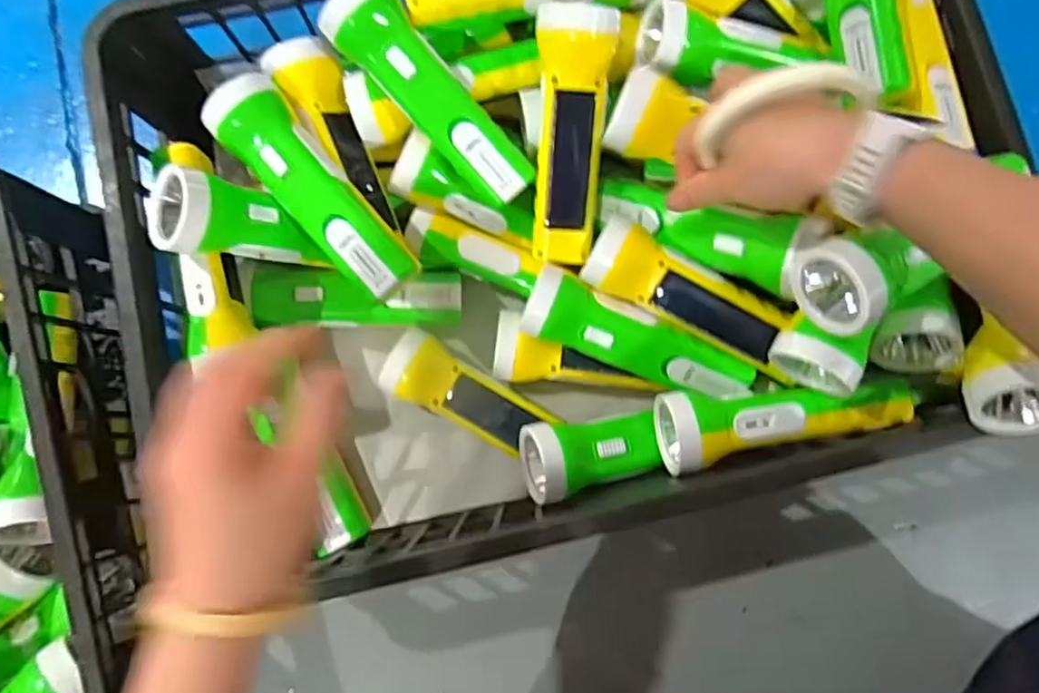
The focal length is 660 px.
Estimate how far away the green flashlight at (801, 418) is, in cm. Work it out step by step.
Opposite edges: (655, 431), (916, 416)
Real span ≈ 17.7 cm
Span in the image = √((916 − 655)² + (431 − 416)²) = 261 px
Depth = focal length × real span / span in the image = 660 × 17.7 / 261 = 44.8 cm
